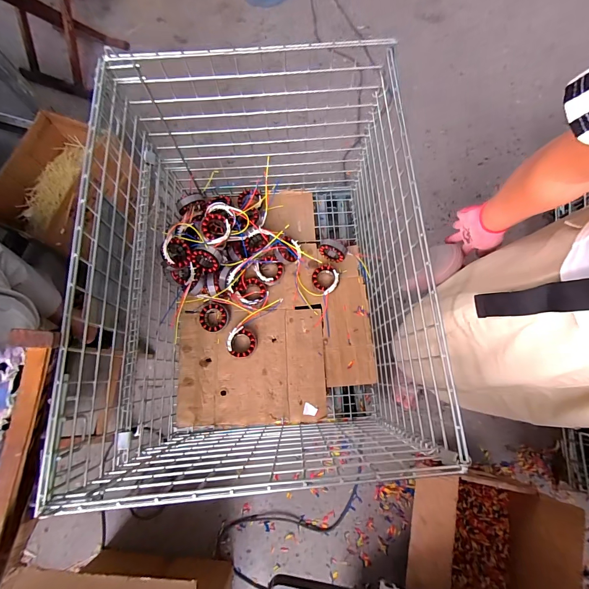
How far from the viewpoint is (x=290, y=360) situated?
952 mm

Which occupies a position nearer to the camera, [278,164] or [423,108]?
[278,164]

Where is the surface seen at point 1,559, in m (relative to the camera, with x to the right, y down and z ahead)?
(-0.388, 0.350, 0.422)

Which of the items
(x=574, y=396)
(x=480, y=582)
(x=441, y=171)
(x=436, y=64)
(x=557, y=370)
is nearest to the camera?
(x=557, y=370)

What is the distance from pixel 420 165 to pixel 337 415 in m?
0.983

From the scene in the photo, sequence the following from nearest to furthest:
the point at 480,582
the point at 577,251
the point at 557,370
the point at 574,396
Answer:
the point at 577,251 → the point at 557,370 → the point at 574,396 → the point at 480,582

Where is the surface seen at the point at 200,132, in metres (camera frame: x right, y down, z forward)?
(-0.237, -0.408, 0.803)

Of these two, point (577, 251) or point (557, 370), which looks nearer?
point (577, 251)

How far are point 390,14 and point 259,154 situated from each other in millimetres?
1126

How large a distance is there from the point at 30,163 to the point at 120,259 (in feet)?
2.090

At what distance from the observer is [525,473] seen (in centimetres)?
98.7

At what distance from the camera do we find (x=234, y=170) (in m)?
0.951

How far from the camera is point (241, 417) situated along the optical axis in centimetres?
91.4

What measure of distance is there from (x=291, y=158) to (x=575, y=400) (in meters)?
0.828

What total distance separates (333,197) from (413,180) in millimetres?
554

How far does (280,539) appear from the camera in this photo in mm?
946

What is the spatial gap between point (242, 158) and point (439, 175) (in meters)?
0.780

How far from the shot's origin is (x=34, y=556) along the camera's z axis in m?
0.923

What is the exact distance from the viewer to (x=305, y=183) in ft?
3.425

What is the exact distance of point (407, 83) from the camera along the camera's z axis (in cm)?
134.7

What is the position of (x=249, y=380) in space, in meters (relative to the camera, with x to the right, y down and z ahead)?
(-0.132, 0.253, 0.936)

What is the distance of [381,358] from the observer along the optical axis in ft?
2.850

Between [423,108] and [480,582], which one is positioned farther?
[423,108]
